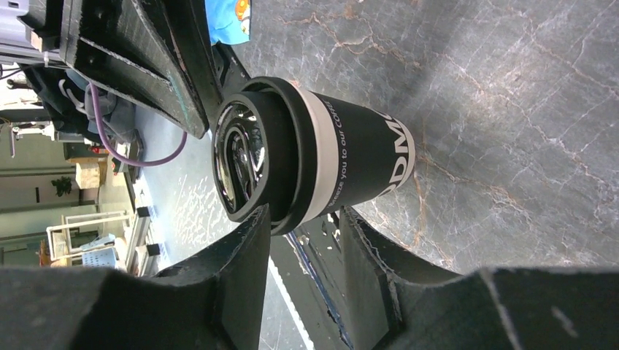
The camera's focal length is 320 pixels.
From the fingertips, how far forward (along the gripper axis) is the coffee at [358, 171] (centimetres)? 3.0 centimetres
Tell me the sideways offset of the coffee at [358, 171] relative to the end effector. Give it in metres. 0.029 metres right
